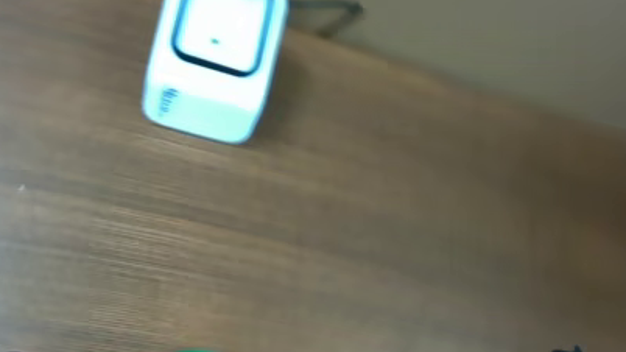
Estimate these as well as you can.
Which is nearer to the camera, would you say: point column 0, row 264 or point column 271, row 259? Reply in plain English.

The closer one is point column 0, row 264.

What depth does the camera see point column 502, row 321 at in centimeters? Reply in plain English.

The camera is 46.3 cm from point column 502, row 321.

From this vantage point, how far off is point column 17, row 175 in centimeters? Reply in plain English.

Its depth is about 36.4 cm.

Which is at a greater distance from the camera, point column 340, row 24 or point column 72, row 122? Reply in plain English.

Point column 340, row 24, I'd say.

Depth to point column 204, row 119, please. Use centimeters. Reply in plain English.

Roughly 40.7 cm from the viewpoint.

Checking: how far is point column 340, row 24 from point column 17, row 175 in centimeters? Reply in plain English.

The distance is about 33.6 cm.

